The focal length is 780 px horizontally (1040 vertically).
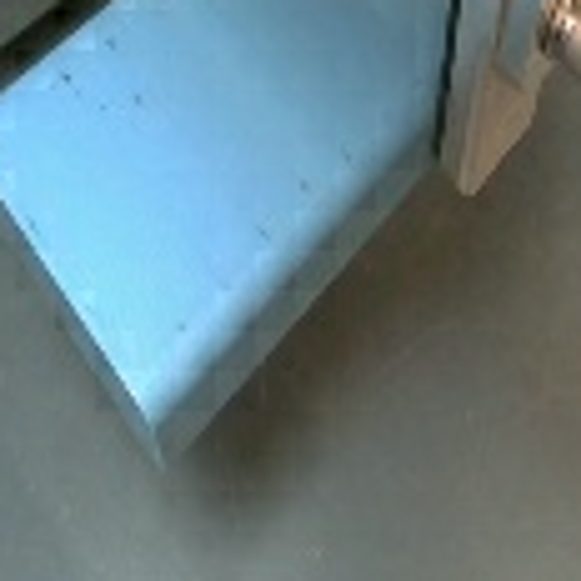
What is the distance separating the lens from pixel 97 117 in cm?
12.7

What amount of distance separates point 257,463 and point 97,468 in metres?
0.033

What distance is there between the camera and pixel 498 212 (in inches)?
7.11

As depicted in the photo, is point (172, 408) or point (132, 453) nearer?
point (172, 408)

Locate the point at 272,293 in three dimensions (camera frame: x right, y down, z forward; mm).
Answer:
(-3, 0, 121)

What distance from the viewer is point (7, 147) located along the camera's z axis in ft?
0.411

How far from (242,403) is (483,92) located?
2.97 inches

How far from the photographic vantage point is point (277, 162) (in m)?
0.124

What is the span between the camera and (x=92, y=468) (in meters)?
0.166

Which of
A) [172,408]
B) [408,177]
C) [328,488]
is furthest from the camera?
[328,488]

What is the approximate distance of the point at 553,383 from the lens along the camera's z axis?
16.5 centimetres

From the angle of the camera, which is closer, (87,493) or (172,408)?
(172,408)

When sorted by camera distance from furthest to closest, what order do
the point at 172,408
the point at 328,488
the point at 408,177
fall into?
the point at 328,488
the point at 408,177
the point at 172,408

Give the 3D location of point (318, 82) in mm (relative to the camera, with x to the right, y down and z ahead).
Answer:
(5, -26, 129)

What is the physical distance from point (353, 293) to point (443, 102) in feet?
0.176

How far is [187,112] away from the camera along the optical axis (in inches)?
5.02

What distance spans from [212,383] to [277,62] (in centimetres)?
4.2

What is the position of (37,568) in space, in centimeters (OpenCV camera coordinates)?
(-4.9, 4.0, 16.0)

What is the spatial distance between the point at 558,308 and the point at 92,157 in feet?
0.338

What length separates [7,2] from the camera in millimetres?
199

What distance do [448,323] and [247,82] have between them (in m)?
0.067

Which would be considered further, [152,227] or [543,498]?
[543,498]

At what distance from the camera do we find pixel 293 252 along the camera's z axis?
12.1cm
